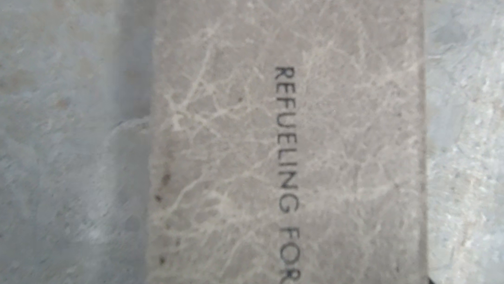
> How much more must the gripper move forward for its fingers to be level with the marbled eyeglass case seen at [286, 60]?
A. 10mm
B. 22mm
A
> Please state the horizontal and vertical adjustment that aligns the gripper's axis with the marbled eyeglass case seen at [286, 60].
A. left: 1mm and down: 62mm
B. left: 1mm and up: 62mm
B
